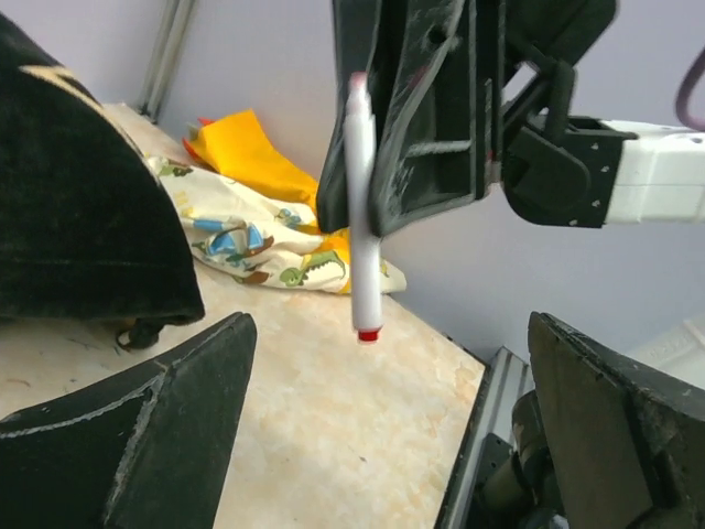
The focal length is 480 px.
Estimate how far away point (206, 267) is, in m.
0.542
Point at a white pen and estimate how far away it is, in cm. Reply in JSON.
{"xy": [360, 120], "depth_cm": 15.2}
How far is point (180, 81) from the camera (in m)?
0.810
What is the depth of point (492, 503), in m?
0.443
